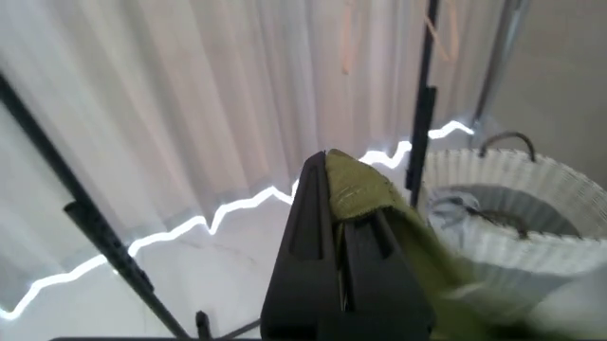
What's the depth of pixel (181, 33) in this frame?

~98.3 cm.

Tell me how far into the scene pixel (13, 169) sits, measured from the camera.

~97.0 cm.

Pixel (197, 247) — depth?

~131.8 cm.

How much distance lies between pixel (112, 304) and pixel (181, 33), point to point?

~101.4 cm.

